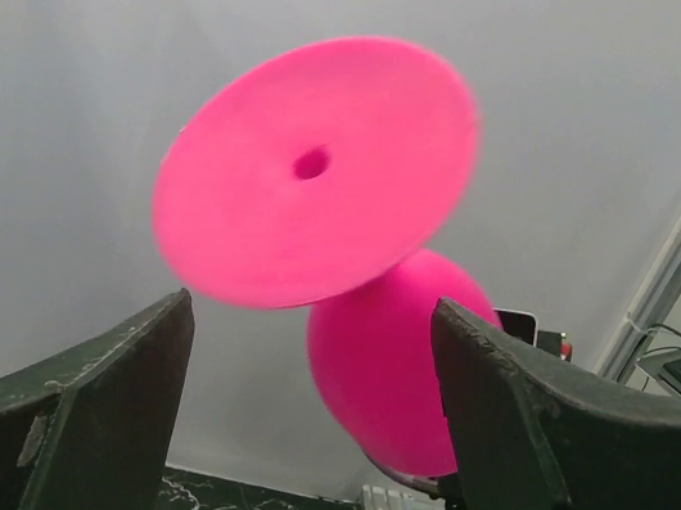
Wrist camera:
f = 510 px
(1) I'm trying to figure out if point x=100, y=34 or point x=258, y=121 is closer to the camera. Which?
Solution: The closer one is point x=258, y=121.
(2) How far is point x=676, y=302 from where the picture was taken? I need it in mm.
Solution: 811 mm from the camera.
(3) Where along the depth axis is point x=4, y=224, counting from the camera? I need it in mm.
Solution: Roughly 720 mm.
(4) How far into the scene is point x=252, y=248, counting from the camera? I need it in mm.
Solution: That's 101 mm.
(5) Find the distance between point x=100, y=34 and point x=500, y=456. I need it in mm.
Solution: Close to 705 mm.
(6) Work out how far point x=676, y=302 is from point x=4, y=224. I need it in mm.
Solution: 1038 mm
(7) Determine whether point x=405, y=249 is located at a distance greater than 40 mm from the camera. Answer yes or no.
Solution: yes
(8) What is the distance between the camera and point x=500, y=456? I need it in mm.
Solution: Its depth is about 95 mm.
